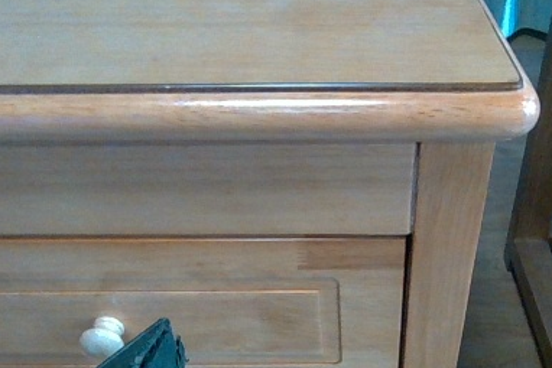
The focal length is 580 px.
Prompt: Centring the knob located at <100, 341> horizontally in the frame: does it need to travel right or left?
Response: right

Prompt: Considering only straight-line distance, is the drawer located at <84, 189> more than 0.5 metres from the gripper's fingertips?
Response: no

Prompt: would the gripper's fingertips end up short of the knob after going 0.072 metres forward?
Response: yes

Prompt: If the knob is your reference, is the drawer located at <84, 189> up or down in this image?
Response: up

